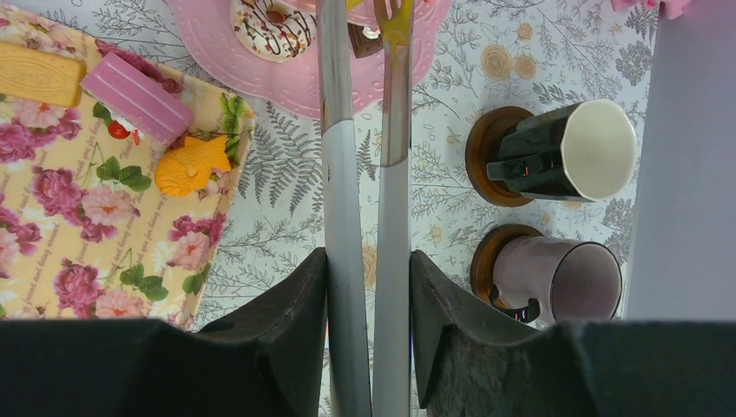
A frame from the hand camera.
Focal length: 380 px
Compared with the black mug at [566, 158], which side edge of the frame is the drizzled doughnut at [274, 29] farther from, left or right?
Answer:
Right.
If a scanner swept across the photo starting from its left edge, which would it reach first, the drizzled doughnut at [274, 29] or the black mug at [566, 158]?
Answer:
The drizzled doughnut.
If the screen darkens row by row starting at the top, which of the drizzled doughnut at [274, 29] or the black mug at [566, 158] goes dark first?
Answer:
The drizzled doughnut.
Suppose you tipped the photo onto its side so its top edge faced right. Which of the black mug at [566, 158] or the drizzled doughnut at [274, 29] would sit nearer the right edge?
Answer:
The drizzled doughnut.
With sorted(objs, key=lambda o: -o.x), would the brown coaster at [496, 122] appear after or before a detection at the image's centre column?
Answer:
Before.
